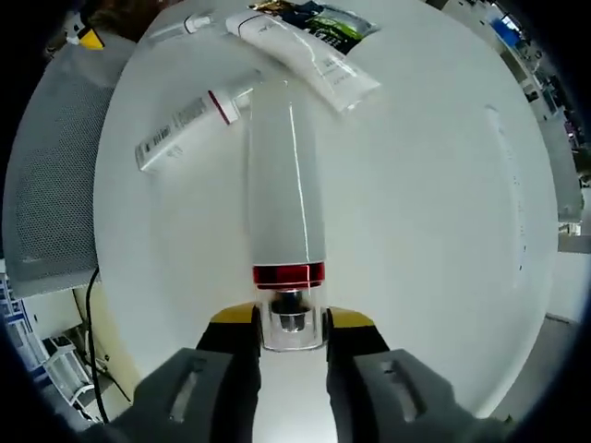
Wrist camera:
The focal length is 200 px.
viewer distance to point <179, 145>: 12.1 cm
point <181, 198> camera depth: 13.9 cm
point <221, 173> distance from lens: 14.0 cm
point <377, 155> camera depth: 14.0 cm
line length point <377, 155> to point <170, 317>: 22.9 cm
camera-to-point <344, 161> distance: 14.0 cm
measured depth of point <133, 251>: 13.8 cm
